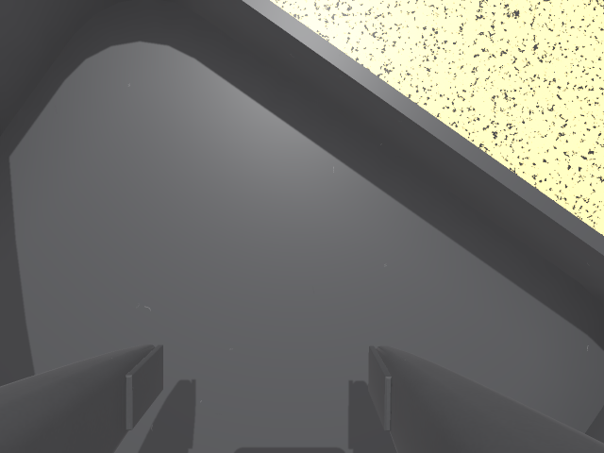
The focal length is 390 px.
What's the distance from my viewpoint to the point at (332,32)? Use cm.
18.6 cm
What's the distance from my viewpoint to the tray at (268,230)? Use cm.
18.2 cm
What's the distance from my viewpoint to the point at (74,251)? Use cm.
18.0 cm
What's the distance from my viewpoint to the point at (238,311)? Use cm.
18.1 cm
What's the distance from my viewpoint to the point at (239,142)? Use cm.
18.2 cm
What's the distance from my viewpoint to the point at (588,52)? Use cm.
18.8 cm
